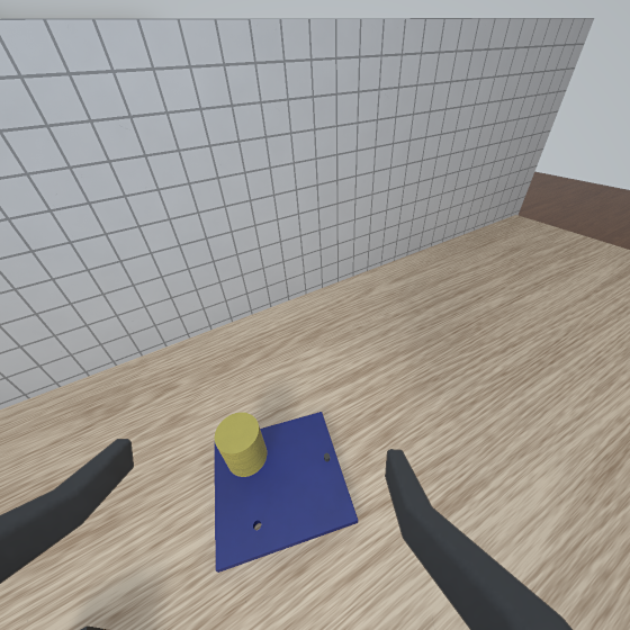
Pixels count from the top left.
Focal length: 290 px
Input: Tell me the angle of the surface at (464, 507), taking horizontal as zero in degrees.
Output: 0
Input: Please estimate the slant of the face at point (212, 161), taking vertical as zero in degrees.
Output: 0
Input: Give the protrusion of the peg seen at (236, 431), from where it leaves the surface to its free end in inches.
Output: 2.2
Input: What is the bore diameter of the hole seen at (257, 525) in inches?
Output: 0.3
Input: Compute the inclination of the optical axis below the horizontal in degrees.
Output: 40
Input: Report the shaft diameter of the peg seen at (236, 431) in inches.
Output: 1.8
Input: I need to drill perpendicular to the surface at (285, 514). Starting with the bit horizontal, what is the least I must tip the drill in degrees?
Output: 90
